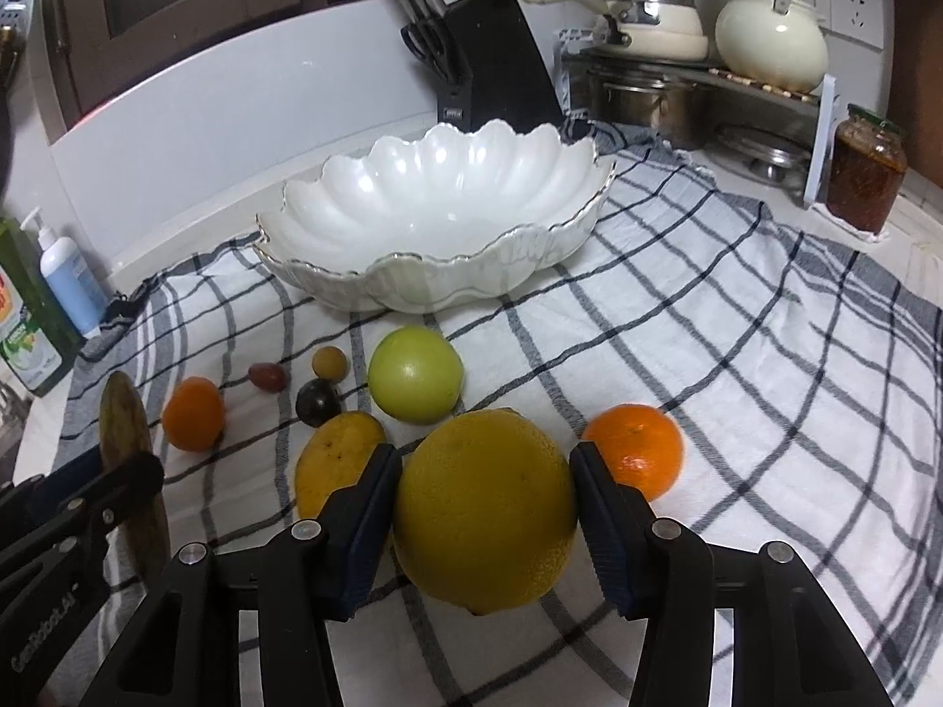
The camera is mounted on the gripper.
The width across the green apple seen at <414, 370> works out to five centimetres.
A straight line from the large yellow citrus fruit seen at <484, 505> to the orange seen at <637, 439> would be nine centimetres long.
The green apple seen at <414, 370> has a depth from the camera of nineteen centimetres.
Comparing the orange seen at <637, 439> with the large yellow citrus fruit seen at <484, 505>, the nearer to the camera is the large yellow citrus fruit.
